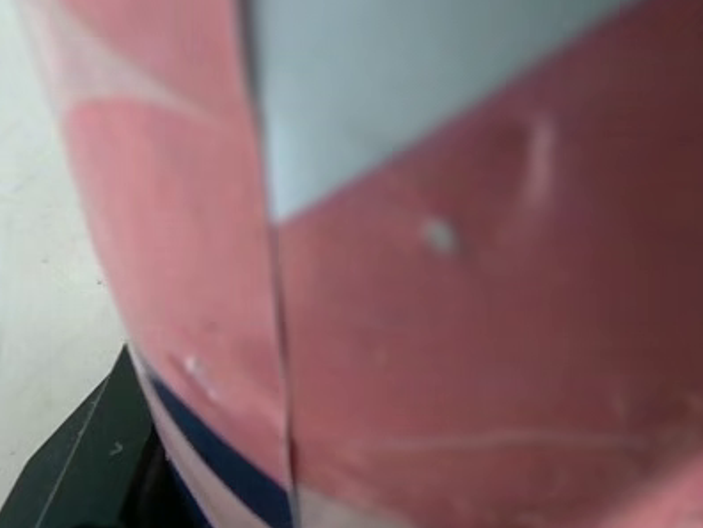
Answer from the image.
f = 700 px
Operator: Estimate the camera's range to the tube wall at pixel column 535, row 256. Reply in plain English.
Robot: The image puts the tube wall at pixel column 535, row 256 at a depth of 5.3 cm.
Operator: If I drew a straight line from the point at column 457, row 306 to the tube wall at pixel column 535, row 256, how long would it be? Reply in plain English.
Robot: A straight line from the point at column 457, row 306 to the tube wall at pixel column 535, row 256 would be 1.2 cm long.
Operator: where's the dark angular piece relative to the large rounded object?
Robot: It's next to the rounded object, at its lower left.
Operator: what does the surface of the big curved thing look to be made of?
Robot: It looks like smooth, slightly glossy printed plastic or coated paper, but the blur makes it hard to say which.
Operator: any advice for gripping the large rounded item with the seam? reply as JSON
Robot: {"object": "large rounded item with seam", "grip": "light, even pressure on the sides", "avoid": "catching or peeling the seam edge", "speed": "slow"}
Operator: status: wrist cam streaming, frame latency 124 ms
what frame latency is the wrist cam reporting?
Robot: 124 ms
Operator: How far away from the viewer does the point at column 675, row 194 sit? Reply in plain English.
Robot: Along the camera's viewing axis, the point at column 675, row 194 is 4.8 cm out.
